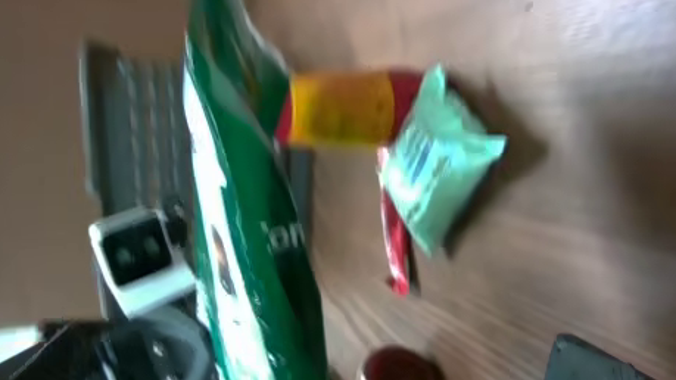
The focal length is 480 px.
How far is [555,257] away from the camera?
272mm

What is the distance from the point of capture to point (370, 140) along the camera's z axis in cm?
34.3

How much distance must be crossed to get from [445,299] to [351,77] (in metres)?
0.184

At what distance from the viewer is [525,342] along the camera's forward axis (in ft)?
0.977

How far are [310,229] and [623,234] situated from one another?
0.482 meters

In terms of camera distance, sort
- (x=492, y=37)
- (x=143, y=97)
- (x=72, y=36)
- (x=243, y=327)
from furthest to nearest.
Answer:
(x=72, y=36)
(x=143, y=97)
(x=492, y=37)
(x=243, y=327)

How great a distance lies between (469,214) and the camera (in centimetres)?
34.2

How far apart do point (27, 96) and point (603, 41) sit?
3.258ft

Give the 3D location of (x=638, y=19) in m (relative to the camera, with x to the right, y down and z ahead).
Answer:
(0.136, -0.077, 0.219)

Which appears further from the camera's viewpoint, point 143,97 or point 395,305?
point 143,97

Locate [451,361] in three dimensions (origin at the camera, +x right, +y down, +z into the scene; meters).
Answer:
(0.086, 0.131, 0.371)

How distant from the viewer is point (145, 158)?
0.562 m

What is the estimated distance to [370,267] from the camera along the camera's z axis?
1.638ft

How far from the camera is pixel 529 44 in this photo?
0.280 metres

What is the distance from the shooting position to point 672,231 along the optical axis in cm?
21.1

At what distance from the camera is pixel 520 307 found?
30.0 cm

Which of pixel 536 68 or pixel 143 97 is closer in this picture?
pixel 536 68

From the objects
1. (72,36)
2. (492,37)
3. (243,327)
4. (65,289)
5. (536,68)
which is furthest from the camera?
(65,289)

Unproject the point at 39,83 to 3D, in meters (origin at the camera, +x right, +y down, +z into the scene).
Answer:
(-0.583, -0.208, 0.896)

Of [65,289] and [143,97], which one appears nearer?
[143,97]

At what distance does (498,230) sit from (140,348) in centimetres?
23.4

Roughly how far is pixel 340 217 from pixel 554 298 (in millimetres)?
317

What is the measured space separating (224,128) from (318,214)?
1.611ft
